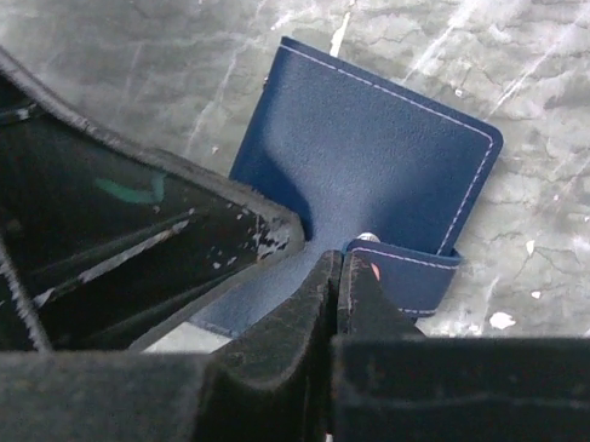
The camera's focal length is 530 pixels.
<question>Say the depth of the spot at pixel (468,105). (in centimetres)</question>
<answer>16.7 centimetres</answer>
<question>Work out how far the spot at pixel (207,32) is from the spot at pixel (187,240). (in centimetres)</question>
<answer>7.7 centimetres</answer>
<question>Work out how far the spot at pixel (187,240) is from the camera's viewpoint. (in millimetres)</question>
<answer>149 millimetres</answer>
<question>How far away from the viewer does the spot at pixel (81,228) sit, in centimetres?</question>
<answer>13.5 centimetres</answer>
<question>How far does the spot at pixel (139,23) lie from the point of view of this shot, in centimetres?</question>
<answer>18.6 centimetres</answer>
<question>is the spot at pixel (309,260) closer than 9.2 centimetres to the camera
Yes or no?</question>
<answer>no</answer>
